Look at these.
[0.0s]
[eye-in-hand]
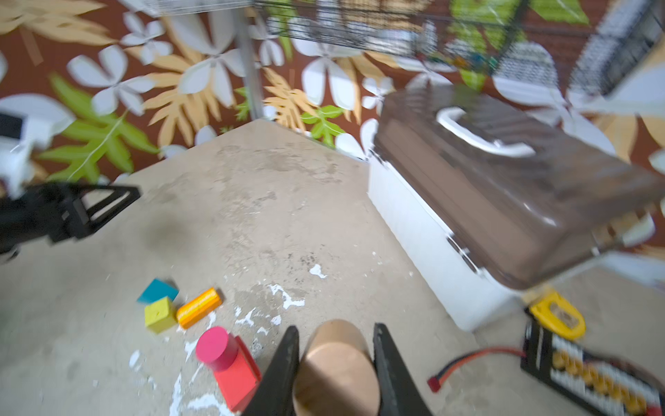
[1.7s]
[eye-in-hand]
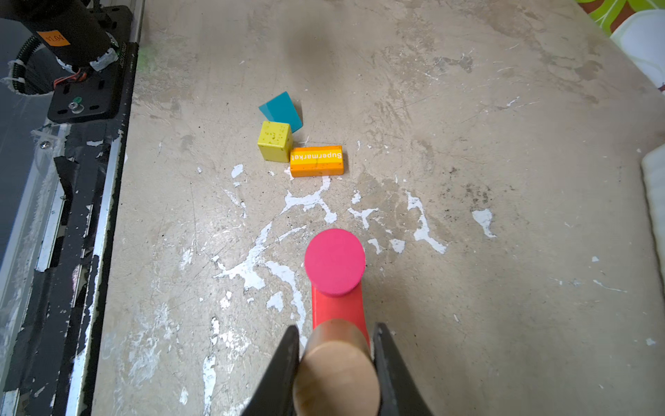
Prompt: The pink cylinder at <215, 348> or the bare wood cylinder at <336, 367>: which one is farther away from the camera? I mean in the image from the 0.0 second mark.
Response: Farther: the pink cylinder

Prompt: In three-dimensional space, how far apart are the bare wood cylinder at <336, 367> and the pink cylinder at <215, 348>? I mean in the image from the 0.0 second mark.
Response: I'd say 0.195m.

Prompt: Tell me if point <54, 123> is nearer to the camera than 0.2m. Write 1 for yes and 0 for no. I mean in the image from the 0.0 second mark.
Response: 0

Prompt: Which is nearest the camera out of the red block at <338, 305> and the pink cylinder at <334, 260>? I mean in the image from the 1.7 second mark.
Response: The pink cylinder sits closer.

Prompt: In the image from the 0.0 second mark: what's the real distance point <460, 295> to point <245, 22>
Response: About 0.874m.

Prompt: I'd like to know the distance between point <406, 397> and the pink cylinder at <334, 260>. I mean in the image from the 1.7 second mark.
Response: 0.058m or so.

